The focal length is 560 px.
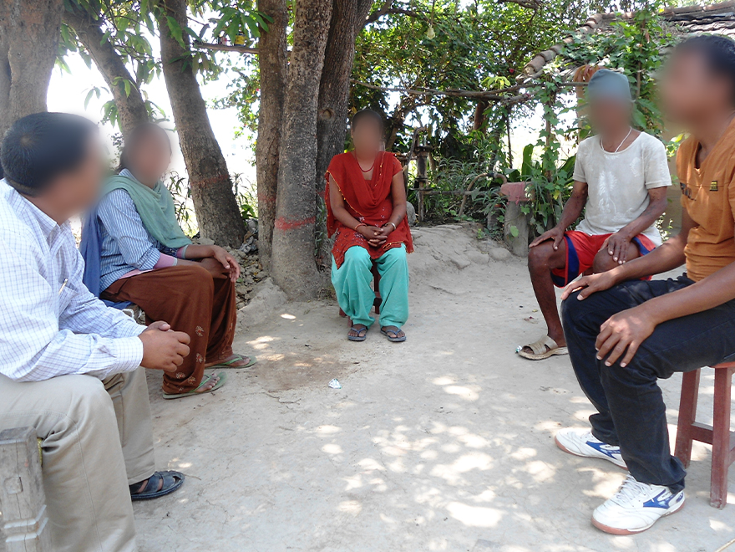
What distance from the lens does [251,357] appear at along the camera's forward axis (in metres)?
3.77

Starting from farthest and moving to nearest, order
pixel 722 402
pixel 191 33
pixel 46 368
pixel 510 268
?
1. pixel 510 268
2. pixel 191 33
3. pixel 722 402
4. pixel 46 368

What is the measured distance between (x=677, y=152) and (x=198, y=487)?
2.40 metres

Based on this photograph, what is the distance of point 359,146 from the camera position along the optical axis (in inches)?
166

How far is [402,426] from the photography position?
2795 millimetres

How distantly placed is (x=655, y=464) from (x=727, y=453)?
0.35 m

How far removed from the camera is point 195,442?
270 cm

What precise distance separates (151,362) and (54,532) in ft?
1.82

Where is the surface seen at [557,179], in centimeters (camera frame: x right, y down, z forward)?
(208, -106, 605)

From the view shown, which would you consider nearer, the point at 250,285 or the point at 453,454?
the point at 453,454

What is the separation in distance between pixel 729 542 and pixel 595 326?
0.83 m

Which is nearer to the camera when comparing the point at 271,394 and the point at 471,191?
the point at 271,394

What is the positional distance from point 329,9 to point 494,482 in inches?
145

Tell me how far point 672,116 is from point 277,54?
3524mm

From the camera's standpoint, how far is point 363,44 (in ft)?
23.2

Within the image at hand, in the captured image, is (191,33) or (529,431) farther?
(191,33)

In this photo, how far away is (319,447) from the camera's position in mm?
2607

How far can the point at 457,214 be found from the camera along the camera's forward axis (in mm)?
6676

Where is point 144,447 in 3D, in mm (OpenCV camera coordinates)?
(-896, 688, 2252)

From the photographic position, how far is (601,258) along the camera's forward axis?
327 centimetres

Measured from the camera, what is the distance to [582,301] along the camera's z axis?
2.28 meters

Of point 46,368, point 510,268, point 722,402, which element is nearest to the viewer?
point 46,368

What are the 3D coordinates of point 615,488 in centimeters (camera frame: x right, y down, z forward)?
(98, 84, 220)
